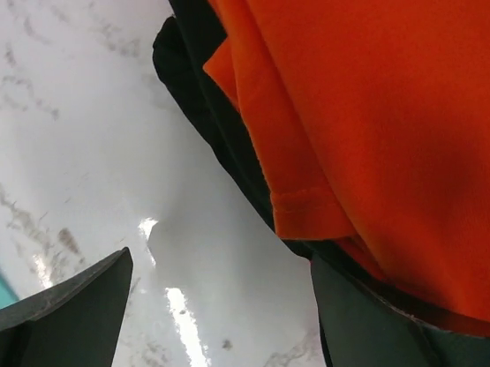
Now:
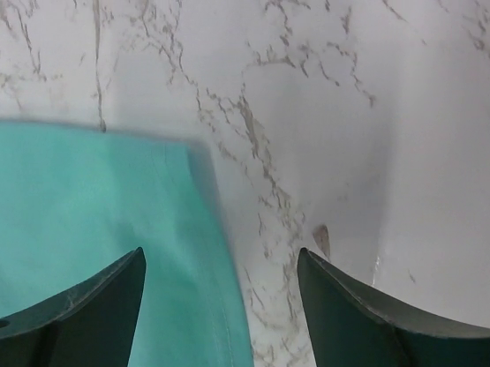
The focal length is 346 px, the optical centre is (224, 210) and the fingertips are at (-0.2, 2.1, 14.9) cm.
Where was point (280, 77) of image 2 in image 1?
out of view
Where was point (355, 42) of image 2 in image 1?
[24, 71]
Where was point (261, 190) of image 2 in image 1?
[5, 216]
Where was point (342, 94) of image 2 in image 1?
[32, 116]
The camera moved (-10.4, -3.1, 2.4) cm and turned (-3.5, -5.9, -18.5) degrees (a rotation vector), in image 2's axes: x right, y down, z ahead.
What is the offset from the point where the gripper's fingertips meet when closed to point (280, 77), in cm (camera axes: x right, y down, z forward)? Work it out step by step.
Match in image 1: out of view, so can't triangulate
Depth ≈ 14.9 cm
Right of the camera = (x − centre x) × depth ÷ focal length = (280 − 224) × 14.9 ÷ 346 = 2.4 cm
Down from the camera = (y − centre y) × depth ÷ focal length = (77 − 210) × 14.9 ÷ 346 = -5.7 cm
Offset = (right, down, depth) − fingertips = (2.4, -5.7, 14.9) − (-0.2, 2.1, 14.9) = (2.6, -7.8, 0.0) cm
If I closed now, would that point be between the fingertips? no
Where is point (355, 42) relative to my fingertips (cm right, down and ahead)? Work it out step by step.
Match in image 1: (24, 71)
Lens distortion: small
Corrected for the turn = (24, 71) rotated by (3.5, 5.9, 18.5) degrees = (119, 3)
Shift in x = 119 − 355 = -236 px
Pixels from centre = 119 − 224 = -105 px
Depth = (focal length × move right − pixels from centre × move ahead) ÷ shift = (346 × (-10.4) − (-105) × 2.4) ÷ (-236) = (-3598.4 − (-252)) ÷ (-236) = -3346.4 ÷ (-236) = 14.2 cm
Right of the camera = (x − centre x) × depth ÷ focal length = (355 − 224) × 14.2 ÷ 346 = 5.4 cm
Down from the camera = (y − centre y) × depth ÷ focal length = (42 − 210) × 14.2 ÷ 346 = -6.9 cm
Offset = (right, down, depth) − fingertips = (5.4, -6.9, 14.2) − (-0.2, 2.1, 14.9) = (5.6, -9.0, -0.7) cm
If I closed now, would that point be between the fingertips? no
